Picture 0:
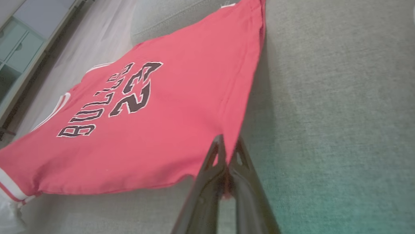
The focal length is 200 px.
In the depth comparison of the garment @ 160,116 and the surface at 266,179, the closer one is the surface at 266,179.
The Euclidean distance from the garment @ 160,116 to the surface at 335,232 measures 6in.
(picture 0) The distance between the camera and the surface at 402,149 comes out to 4in.
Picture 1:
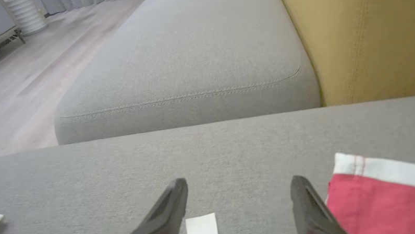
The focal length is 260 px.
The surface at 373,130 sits 10in from the camera.
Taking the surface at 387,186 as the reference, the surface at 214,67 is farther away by 15in.
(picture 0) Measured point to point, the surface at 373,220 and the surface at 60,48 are 116in apart.
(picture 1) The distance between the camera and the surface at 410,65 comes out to 14in.
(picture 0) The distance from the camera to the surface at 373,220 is 4in.
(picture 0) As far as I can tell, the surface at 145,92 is 9in from the camera.
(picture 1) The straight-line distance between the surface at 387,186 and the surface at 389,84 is 12in.
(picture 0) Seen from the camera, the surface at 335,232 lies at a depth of 4in.
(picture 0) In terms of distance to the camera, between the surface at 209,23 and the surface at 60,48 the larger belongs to the surface at 60,48.
